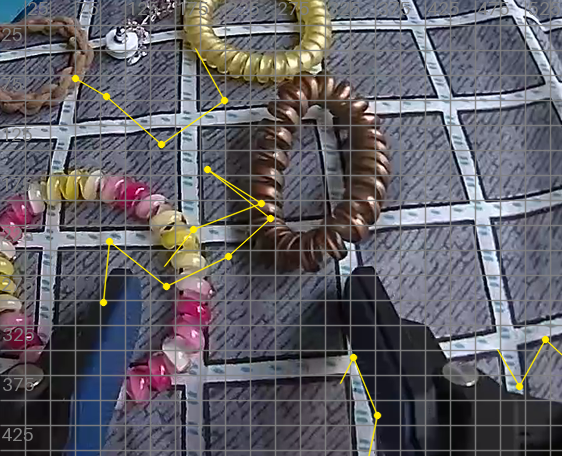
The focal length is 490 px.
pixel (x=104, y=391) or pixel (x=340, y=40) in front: pixel (x=104, y=391)
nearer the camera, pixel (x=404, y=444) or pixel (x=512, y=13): pixel (x=404, y=444)
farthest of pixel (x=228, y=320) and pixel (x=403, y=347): pixel (x=228, y=320)
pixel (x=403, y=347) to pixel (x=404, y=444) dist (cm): 2.0
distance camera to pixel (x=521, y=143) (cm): 14.9
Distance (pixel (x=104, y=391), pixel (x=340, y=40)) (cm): 14.0
